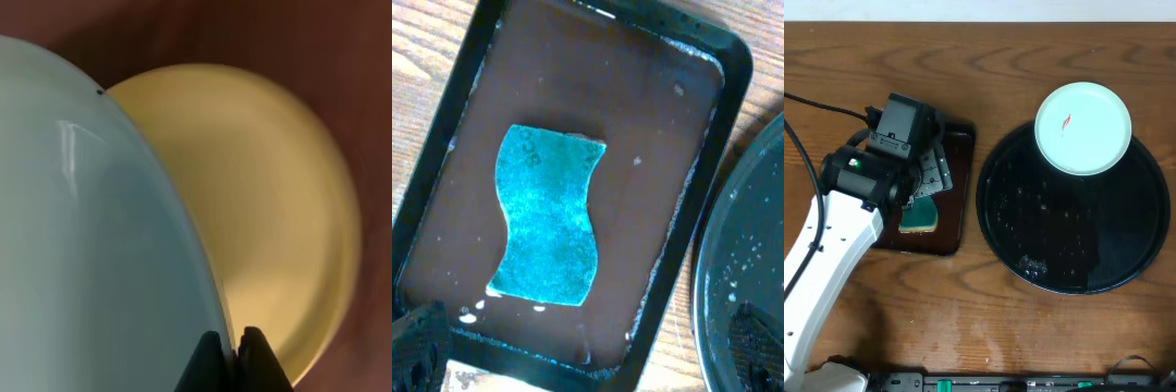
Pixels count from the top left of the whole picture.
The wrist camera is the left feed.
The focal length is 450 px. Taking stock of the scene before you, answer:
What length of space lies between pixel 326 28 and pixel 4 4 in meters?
0.22

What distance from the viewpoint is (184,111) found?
0.789ft

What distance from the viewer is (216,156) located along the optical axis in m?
0.24

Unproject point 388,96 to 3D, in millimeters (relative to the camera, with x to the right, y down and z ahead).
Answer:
(96, -49, 218)

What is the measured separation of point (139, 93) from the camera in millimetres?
247

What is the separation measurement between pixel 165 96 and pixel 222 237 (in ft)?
0.27

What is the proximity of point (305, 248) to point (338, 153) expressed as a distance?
0.05 meters

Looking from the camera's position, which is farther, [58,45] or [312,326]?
[58,45]

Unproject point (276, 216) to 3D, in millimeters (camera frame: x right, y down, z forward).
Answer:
(40, 10, 221)

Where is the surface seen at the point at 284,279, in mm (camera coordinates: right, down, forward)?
(43, 40, 215)

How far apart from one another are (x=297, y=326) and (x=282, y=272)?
0.03 metres

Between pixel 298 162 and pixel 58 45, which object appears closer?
pixel 298 162

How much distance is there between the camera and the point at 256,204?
0.740 feet

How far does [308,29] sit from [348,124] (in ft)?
0.19

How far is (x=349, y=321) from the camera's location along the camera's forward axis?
0.20 meters

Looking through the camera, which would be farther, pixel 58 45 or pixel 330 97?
pixel 58 45

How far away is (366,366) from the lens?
197 millimetres

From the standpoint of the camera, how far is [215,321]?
0.09 metres

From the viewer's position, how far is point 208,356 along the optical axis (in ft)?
0.26

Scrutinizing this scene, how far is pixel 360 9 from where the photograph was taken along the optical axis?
0.23m

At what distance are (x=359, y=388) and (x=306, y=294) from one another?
47 mm
